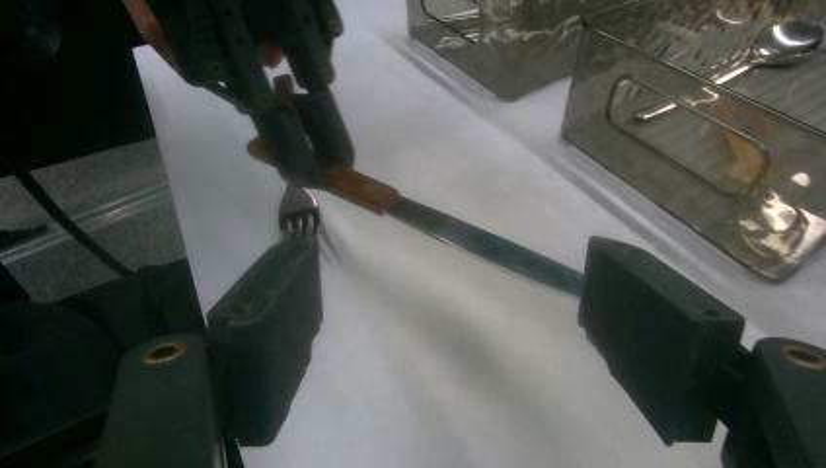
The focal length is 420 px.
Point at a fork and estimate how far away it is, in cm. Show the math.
Location: (299, 215)
Edge pixels: (279, 212), (318, 212)
Span in pixels = 318 - 279 = 39 px
True span: about 2.4 cm
Depth = focal length * true span / span in pixels = 420 * 2.4 / 39 = 25.8 cm
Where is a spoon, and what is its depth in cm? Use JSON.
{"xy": [788, 41], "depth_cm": 31.4}
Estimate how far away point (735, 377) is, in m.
0.065
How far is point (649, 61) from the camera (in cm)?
20.4
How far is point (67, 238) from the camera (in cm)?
112.8
